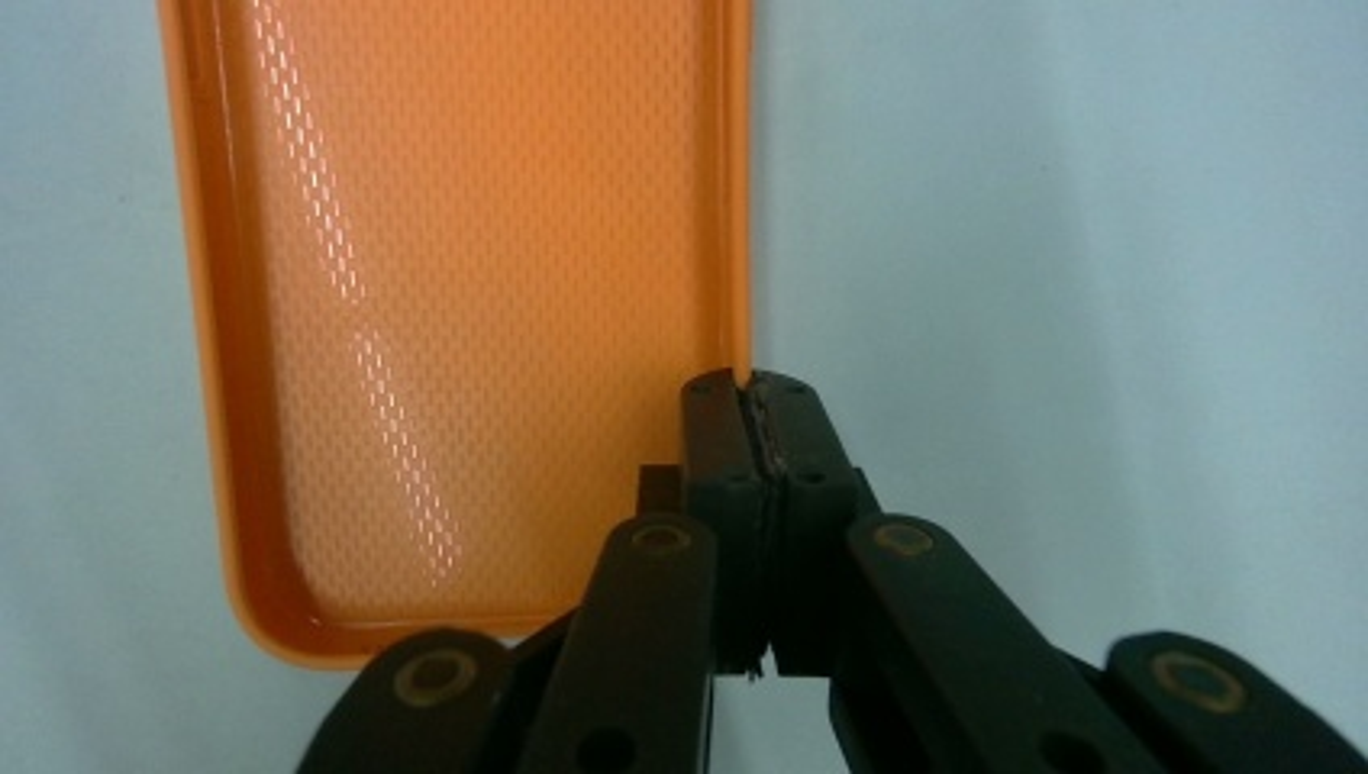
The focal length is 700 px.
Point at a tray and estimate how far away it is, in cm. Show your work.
Pixel: (462, 159)
Edges: (198, 333), (746, 333)
Size in the image = 746 - 198 = 548 px
True size ≈ 6.8 cm
Depth = focal length · true size / size in the image = 700 · 6.8 / 548 = 8.7 cm
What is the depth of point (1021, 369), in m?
0.120
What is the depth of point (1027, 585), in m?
0.125
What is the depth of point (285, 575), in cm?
9.3
